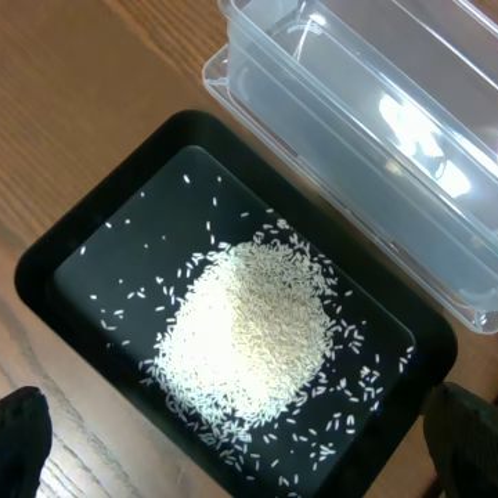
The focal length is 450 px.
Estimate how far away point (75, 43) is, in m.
0.382
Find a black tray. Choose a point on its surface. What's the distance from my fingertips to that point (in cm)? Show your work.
Where the fingertips would meet: pixel (230, 408), depth ≈ 9.5 cm
Black tray: pixel (165, 192), depth ≈ 35.7 cm
Forward = object depth − fingertip depth = 35.7 − 9.5 = 26.2 cm
Right of the fingertips ≈ -5.5 cm
Down from the fingertips ≈ -7.9 cm
Distance = √(forward² + right² + down²) = √(26.2² + (-5.5)² + (-7.9)²) = 27.9 cm
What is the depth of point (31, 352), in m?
0.321
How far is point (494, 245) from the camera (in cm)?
27.2
